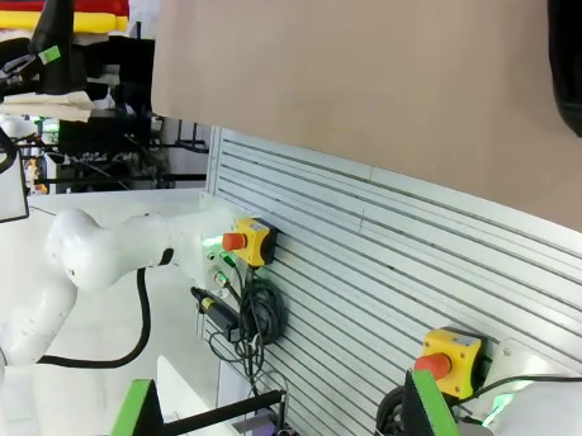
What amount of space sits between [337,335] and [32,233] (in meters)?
1.272

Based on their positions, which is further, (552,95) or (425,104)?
(425,104)

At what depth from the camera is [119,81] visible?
1.987 m

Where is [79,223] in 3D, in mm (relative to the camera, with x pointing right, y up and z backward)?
(-407, -6, -825)

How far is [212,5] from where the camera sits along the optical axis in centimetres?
82.5

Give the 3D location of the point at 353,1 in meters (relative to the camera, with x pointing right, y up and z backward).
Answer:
(0.082, 0.283, -0.555)

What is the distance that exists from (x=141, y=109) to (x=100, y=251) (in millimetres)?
2895

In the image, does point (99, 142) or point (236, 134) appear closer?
point (236, 134)

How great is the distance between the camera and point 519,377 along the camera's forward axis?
51.6cm

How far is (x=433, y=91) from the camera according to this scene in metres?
0.480

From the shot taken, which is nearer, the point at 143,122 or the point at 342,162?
the point at 342,162

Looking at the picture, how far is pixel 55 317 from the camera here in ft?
2.626

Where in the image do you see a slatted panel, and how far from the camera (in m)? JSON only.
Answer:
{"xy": [377, 256], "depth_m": 0.736}

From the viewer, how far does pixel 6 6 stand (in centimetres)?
154.9

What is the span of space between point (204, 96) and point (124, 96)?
293.7cm

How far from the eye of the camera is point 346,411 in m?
0.806

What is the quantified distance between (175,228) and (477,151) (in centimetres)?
68.3

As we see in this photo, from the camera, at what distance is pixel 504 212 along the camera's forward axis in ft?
1.831
